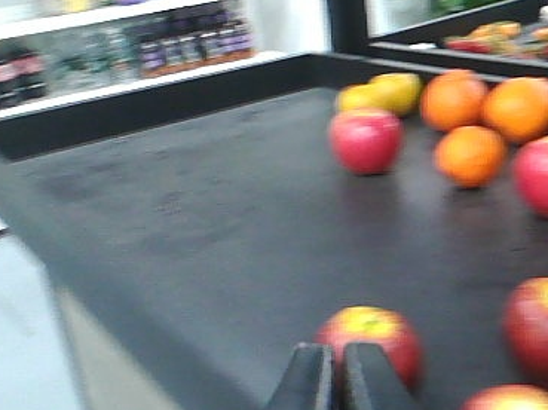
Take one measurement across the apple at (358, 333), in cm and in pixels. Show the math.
Actual size ~ 7.0 cm
Opposite edges: (325, 322), (420, 355)
Size in pixels = sqrt((420 - 325)**2 + (355 - 322)**2) = 101 px
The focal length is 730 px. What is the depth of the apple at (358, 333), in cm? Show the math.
Depth = focal length * actual size / size in pixels = 730 * 7.0 / 101 = 50.6 cm
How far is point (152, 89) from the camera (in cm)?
132.3
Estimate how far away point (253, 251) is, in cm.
80.6
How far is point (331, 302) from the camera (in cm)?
68.6
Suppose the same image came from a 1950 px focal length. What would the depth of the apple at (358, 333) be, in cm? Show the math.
Depth = focal length * actual size / size in pixels = 1950 * 7.0 / 101 = 135.1 cm
